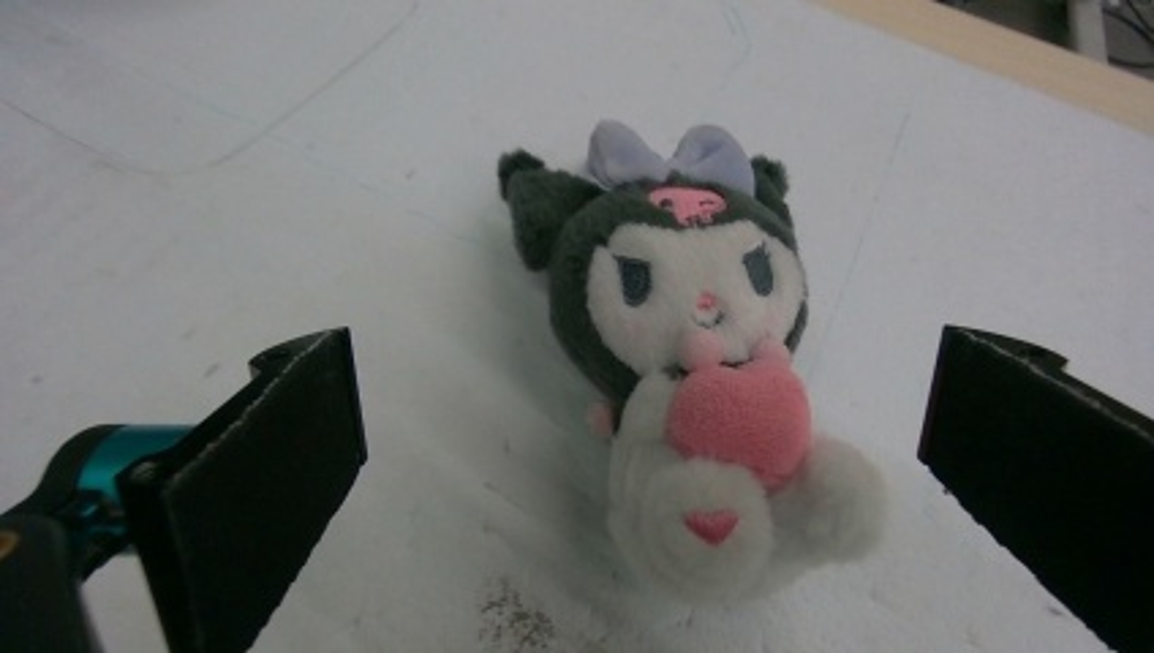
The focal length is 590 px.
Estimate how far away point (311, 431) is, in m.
0.08
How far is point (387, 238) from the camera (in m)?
0.19
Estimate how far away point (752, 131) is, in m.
0.23
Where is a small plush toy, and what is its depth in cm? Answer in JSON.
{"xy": [747, 496], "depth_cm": 10.5}
